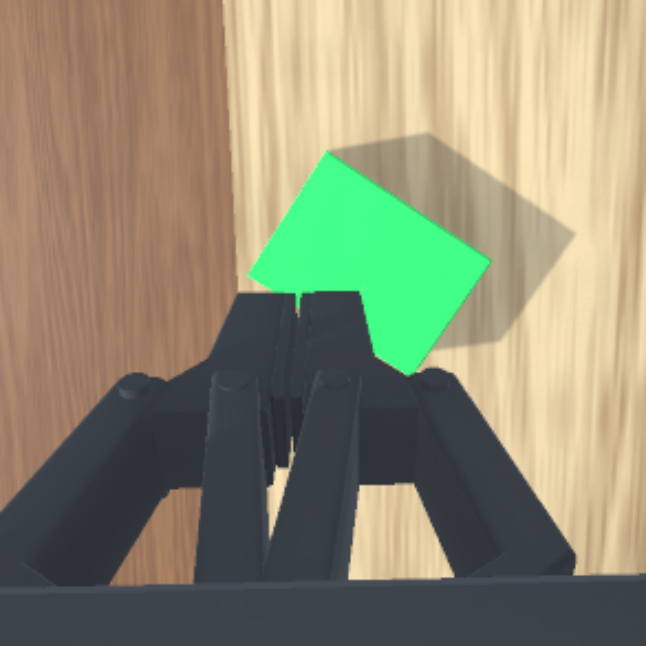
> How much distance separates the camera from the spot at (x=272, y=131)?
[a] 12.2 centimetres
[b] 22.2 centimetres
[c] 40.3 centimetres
b
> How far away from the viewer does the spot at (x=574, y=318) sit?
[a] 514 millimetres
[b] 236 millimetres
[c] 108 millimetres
b
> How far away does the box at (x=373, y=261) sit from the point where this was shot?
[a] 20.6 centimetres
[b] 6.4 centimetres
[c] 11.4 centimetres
a
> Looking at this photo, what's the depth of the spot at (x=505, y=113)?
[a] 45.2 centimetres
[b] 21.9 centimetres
b
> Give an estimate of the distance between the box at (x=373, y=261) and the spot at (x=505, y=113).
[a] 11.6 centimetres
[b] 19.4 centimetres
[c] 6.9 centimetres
c
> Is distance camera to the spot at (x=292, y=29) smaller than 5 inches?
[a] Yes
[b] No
b
